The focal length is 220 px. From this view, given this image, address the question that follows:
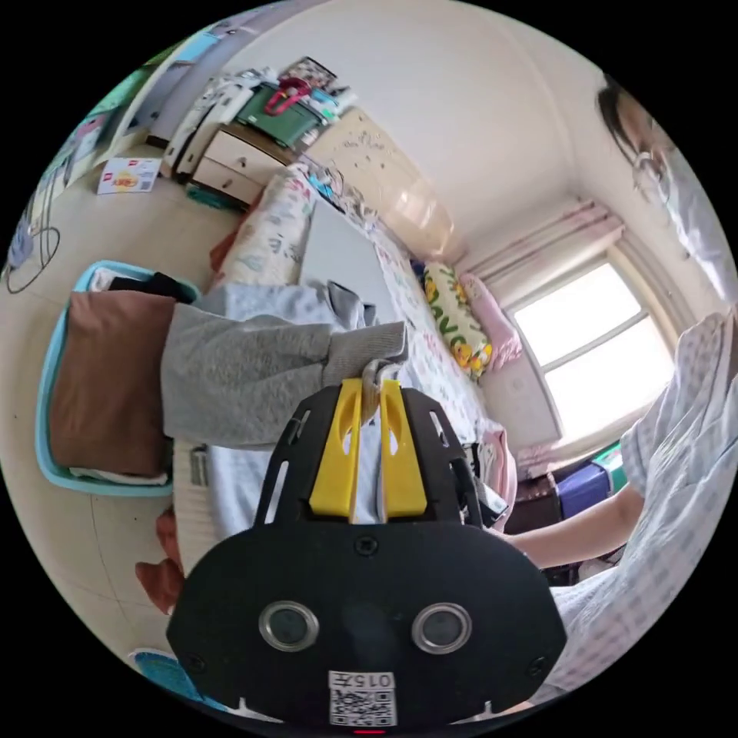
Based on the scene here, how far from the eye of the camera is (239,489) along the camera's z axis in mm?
228

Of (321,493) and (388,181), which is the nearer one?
(321,493)

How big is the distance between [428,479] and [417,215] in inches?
97.67

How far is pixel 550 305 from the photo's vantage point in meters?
1.83

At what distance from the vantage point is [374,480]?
405 millimetres

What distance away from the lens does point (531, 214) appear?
1.72 metres

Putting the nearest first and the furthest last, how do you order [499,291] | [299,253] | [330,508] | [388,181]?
[330,508]
[299,253]
[388,181]
[499,291]

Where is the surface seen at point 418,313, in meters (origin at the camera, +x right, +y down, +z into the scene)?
(0.300, -0.394, 1.301)

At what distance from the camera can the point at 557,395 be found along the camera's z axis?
5.399 ft

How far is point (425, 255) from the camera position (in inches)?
87.09

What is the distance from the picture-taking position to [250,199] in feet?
3.31

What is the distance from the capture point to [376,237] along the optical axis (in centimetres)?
142.2

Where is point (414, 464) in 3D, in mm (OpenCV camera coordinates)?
(16, 32, 74)

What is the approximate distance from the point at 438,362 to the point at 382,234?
4.234ft

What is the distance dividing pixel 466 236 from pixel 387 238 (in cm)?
119.5

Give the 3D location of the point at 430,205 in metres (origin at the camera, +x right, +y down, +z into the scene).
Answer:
(0.605, -1.736, 1.746)

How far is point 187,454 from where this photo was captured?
217mm

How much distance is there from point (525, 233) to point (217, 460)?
303.4cm

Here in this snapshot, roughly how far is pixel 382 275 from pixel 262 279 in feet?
2.52

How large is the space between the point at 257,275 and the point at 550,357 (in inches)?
98.54

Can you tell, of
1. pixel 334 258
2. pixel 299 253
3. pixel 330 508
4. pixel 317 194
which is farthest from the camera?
pixel 317 194

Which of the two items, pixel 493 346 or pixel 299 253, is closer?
pixel 299 253
